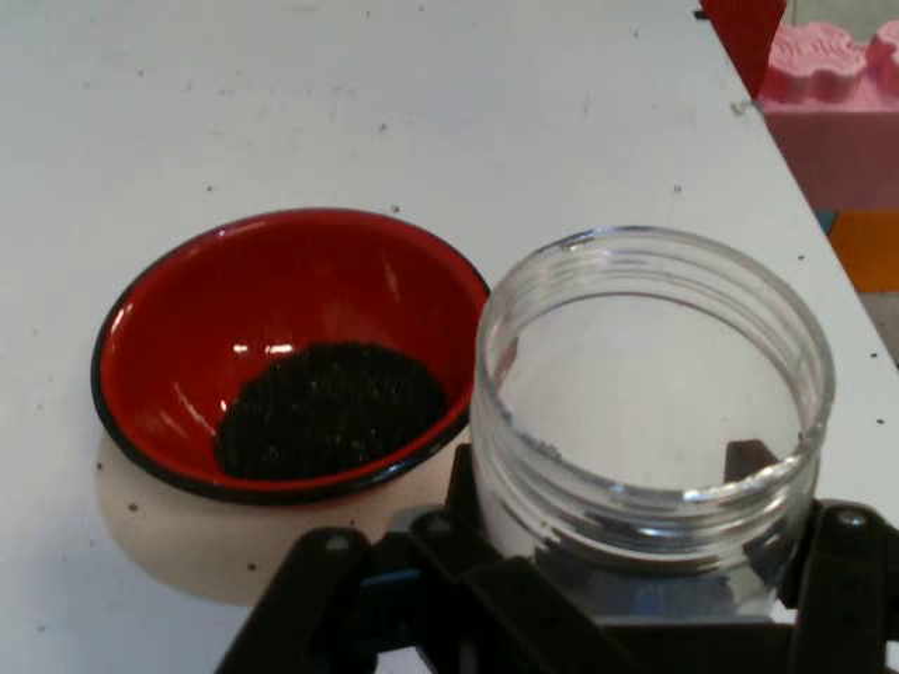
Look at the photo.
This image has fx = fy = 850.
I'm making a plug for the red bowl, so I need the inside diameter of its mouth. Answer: 5.5 inches
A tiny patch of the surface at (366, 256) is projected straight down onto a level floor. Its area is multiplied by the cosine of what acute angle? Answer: 65°
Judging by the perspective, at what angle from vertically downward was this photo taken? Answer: 43°
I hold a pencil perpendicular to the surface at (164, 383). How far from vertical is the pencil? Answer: 64°
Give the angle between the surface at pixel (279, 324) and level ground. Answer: 53°
